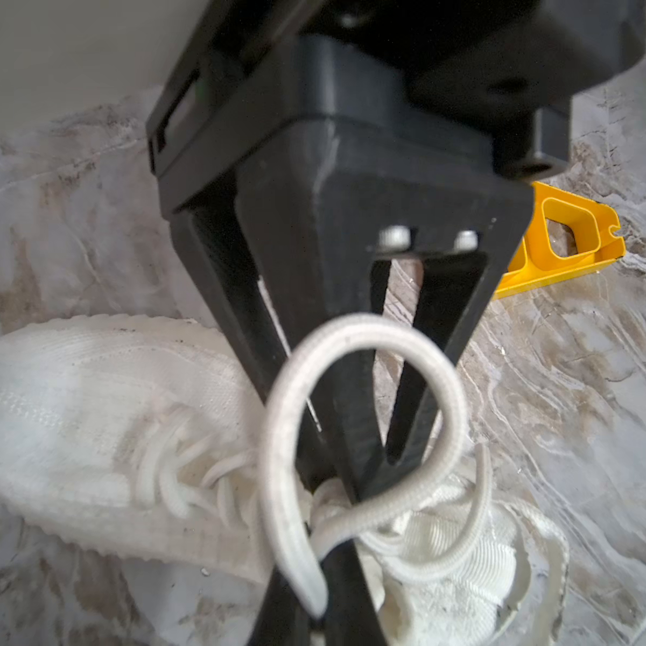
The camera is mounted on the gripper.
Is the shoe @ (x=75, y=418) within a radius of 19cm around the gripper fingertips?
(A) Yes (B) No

A

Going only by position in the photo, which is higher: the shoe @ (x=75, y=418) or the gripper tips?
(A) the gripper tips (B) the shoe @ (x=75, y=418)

B

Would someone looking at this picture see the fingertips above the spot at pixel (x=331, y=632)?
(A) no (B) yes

B

